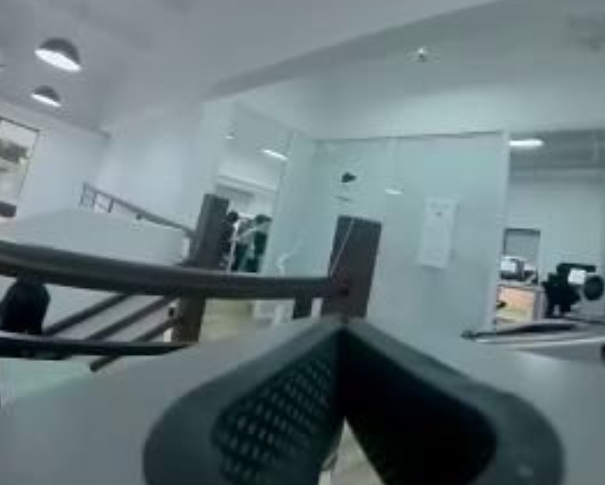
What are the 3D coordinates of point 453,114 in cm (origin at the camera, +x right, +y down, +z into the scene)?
(169.3, -137.9, 345.9)

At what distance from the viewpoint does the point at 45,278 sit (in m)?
0.797

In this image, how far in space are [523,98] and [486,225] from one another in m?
1.384

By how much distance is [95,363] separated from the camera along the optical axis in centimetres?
233.6

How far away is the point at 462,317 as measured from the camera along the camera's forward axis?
10.797 ft

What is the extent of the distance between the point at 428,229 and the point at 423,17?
260.6cm

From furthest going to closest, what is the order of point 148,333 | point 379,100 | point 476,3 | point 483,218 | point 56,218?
point 379,100, point 483,218, point 148,333, point 56,218, point 476,3

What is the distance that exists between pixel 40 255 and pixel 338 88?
15.270ft

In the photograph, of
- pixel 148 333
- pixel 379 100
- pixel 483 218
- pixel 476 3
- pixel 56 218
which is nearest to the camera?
pixel 476 3

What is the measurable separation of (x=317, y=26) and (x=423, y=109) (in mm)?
2332

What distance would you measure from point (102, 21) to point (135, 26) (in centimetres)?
57.7

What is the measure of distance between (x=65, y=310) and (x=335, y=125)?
153.68 inches

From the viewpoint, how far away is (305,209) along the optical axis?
4985 millimetres

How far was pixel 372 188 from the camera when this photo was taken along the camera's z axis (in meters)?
4.202

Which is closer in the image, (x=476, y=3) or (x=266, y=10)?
(x=476, y=3)

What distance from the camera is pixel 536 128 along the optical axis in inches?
110.15

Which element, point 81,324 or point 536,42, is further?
point 536,42

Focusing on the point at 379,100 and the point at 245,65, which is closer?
the point at 245,65

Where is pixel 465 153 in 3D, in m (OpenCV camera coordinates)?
(1.726, -0.884, 3.352)

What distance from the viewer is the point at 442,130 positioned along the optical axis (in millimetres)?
3568

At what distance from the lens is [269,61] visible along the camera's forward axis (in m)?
2.201

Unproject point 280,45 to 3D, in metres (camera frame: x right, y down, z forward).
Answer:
(-0.182, -1.339, 2.136)

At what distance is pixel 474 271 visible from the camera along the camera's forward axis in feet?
10.574
